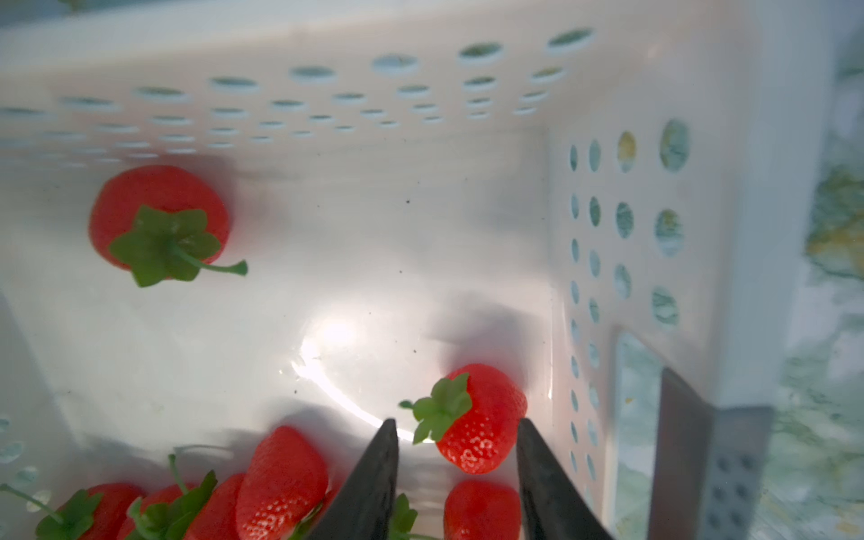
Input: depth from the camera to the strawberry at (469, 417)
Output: approx. 119 millimetres
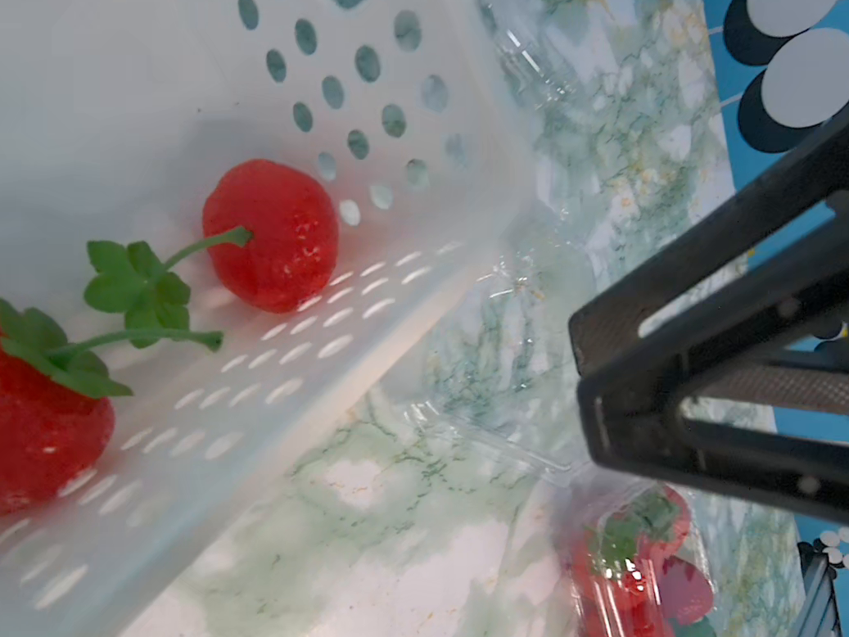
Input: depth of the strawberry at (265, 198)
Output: approx. 154 millimetres
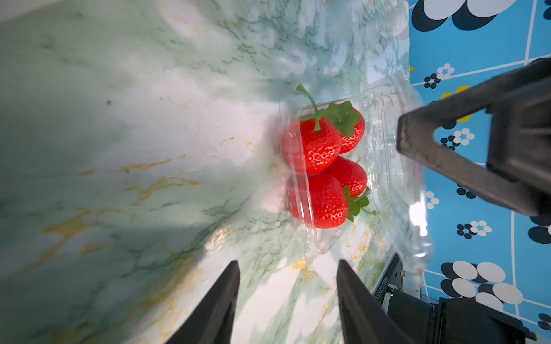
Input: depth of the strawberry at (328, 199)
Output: approx. 139 millimetres
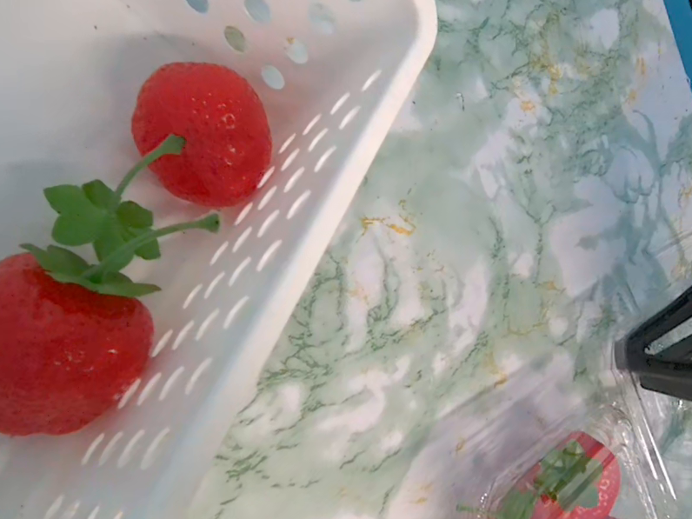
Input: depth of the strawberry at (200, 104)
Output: approx. 171 millimetres
